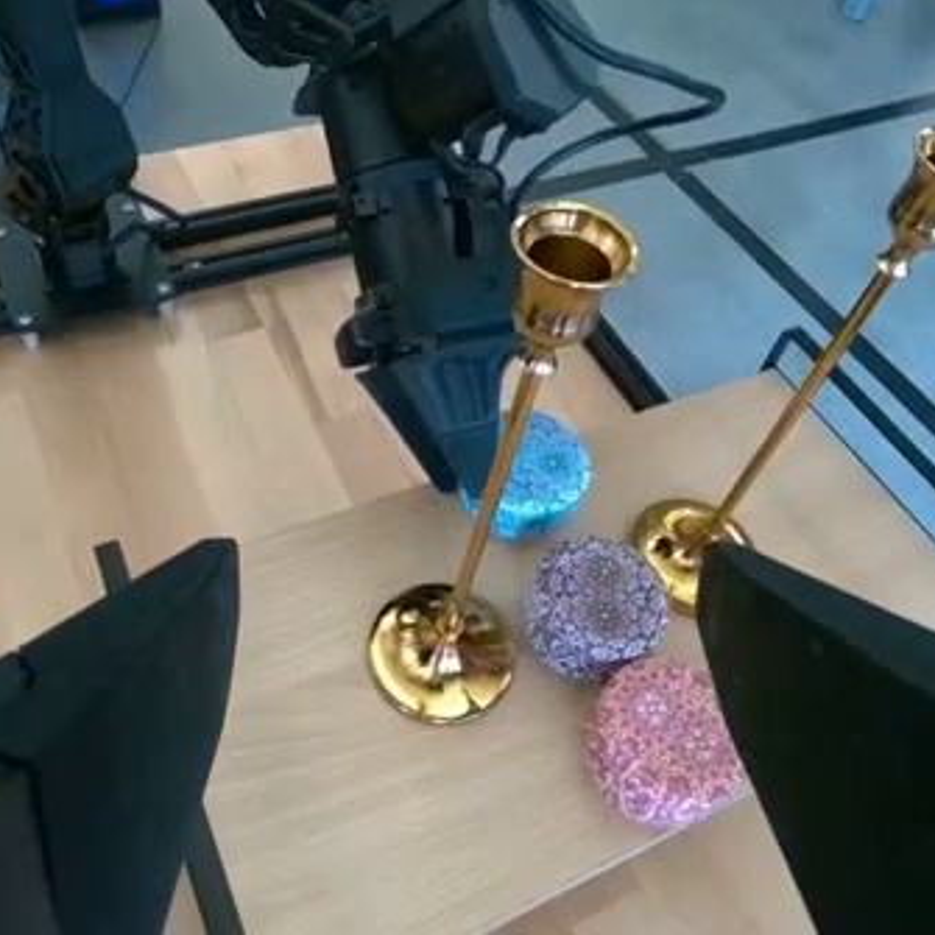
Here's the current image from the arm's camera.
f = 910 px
Measure how far the gold stem at pixel (540, 361) is from the gripper's fingertips. Roughly is fine.

16 centimeters

